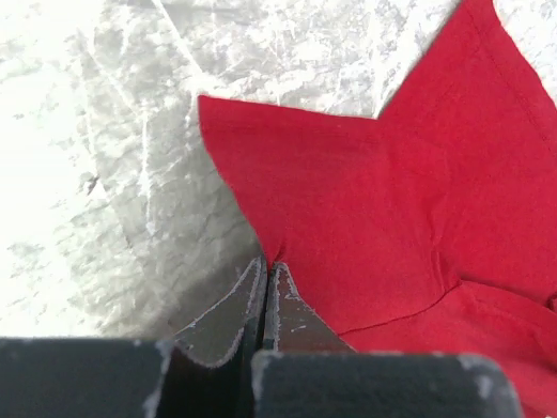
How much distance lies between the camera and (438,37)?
31.0 cm

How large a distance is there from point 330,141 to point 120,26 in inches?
5.55

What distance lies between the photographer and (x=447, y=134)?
0.320 meters

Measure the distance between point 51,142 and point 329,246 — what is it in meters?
0.174

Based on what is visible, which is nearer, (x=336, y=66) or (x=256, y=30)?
(x=256, y=30)

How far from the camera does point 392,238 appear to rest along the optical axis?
296 millimetres

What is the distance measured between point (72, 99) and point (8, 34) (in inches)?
1.64

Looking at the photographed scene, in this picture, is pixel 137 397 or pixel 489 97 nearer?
pixel 137 397

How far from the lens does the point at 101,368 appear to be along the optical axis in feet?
0.106

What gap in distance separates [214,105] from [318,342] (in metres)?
0.198

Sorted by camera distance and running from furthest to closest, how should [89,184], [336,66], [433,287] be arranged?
1. [433,287]
2. [336,66]
3. [89,184]

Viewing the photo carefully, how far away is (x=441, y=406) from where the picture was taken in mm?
30

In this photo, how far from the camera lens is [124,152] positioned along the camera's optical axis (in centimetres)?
24.1

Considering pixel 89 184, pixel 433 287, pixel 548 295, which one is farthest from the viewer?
pixel 548 295

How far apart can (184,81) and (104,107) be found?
4.8 centimetres

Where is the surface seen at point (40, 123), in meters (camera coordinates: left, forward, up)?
(0.127, 0.225, 0.045)

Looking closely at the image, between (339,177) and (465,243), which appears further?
(465,243)

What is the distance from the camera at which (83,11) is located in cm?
22.9

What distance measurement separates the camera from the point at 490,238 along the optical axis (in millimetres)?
344

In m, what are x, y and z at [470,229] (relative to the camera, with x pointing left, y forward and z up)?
(-0.156, 0.335, -0.017)

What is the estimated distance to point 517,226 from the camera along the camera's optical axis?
1.171 feet

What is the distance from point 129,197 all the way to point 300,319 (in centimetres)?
18.0

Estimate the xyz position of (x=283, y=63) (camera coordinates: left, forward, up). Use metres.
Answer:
(-0.004, 0.271, 0.093)
